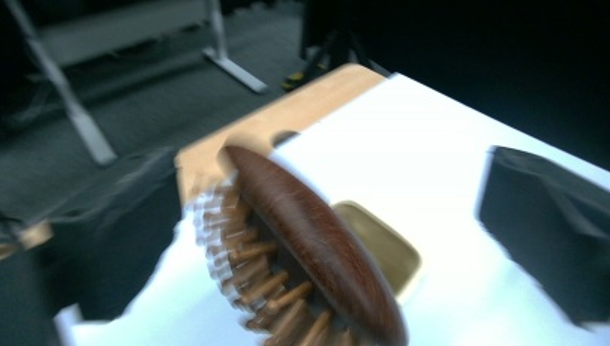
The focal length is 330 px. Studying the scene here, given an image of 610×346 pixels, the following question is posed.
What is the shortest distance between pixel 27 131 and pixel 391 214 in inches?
67.28

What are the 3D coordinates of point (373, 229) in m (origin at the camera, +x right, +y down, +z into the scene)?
(0.050, 0.041, 0.234)

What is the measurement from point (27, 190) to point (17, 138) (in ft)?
1.14

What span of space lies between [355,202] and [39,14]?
5.171 feet

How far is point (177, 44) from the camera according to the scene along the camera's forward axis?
6.489 feet

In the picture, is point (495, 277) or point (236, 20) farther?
point (236, 20)

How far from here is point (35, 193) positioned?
3.956 ft

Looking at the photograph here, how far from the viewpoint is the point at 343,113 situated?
0.49m

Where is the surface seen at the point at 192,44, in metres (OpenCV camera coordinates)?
(-0.686, -0.788, 1.984)

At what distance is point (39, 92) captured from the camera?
1.61 meters

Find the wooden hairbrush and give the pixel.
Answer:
(312, 240)

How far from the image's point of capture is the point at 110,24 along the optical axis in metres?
1.35

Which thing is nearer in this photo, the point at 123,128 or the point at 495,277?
the point at 495,277

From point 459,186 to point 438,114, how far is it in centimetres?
14.1

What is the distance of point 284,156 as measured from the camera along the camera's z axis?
422 millimetres

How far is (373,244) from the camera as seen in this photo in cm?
24.0

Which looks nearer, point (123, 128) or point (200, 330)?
point (200, 330)

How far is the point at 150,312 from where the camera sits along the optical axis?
287 mm
